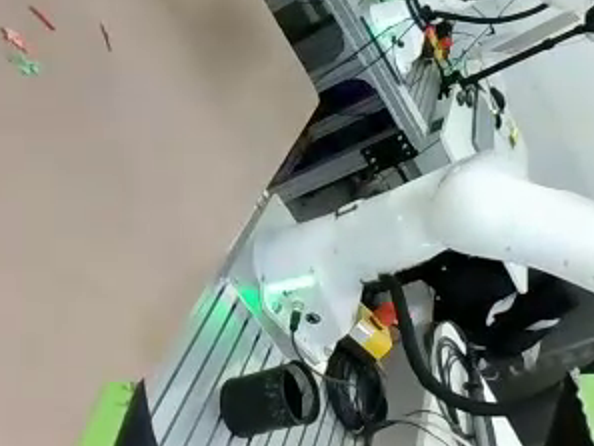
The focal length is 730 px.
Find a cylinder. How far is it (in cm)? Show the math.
Location: (277, 399)
Opposite edges: (221, 413), (316, 389)
Size in pixels = √((316 − 221)² + (413 − 389)²) = 98 px
Physical size ≈ 12.4 cm
Depth = focal length × physical size ÷ size in pixels = 730 × 12.4 ÷ 98 = 92.4 cm
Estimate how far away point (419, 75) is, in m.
2.213
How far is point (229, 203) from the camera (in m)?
0.806
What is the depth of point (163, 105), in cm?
75.8
